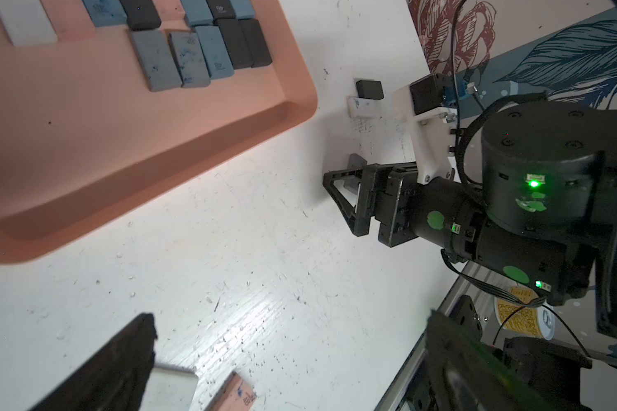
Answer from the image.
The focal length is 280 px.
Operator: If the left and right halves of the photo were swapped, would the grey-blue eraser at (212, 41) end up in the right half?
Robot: yes
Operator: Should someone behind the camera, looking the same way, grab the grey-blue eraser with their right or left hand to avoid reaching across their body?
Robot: left
